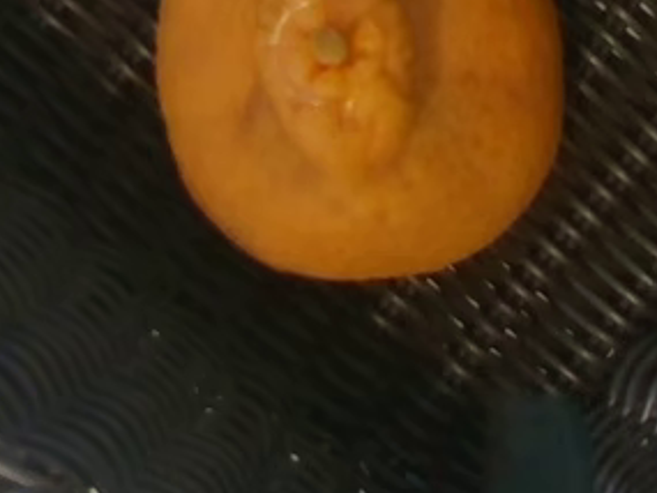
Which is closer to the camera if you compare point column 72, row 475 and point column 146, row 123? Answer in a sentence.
Measured from the camera, the closer of point column 72, row 475 and point column 146, row 123 is point column 72, row 475.
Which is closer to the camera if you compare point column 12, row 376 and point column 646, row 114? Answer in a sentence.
Measured from the camera, the closer of point column 12, row 376 and point column 646, row 114 is point column 12, row 376.
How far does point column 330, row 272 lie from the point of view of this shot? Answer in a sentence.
Point column 330, row 272 sits 0.278 meters from the camera.
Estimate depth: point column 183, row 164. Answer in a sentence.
The camera sees point column 183, row 164 at a depth of 0.281 meters.
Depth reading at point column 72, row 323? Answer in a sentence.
Point column 72, row 323 lies at roughly 0.290 meters from the camera.
